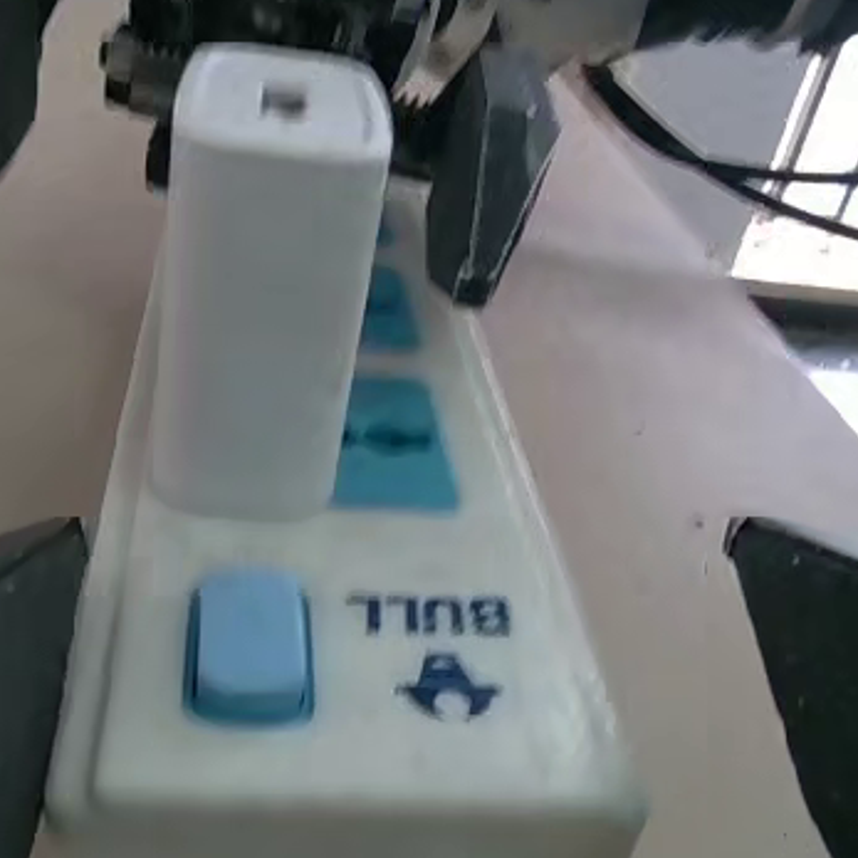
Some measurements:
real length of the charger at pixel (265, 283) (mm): 53
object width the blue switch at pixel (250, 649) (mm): 12
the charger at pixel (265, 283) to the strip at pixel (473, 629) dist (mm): 43
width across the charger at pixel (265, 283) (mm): 21
